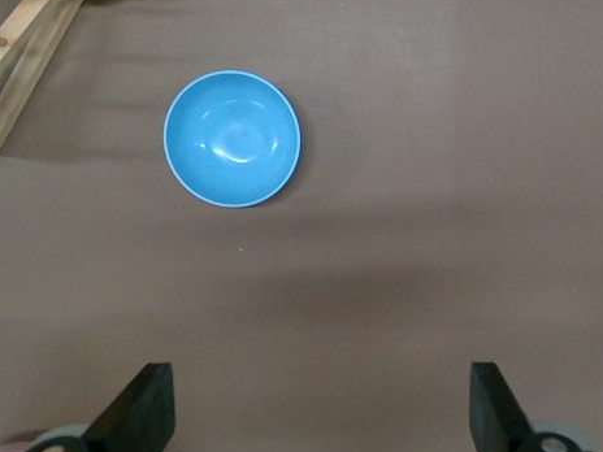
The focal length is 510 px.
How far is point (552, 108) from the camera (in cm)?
54.5
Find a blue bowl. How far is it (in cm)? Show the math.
Pixel: (231, 139)
Endpoints: (169, 107), (294, 170)
Span in the image = √((294 − 169)² + (170 − 107)²) = 140 px
Actual span ≈ 13.5 cm
Distance = focal length × actual span / span in the image = 510 × 13.5 / 140 = 49.2 cm
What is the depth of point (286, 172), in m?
0.508
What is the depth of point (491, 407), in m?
0.124
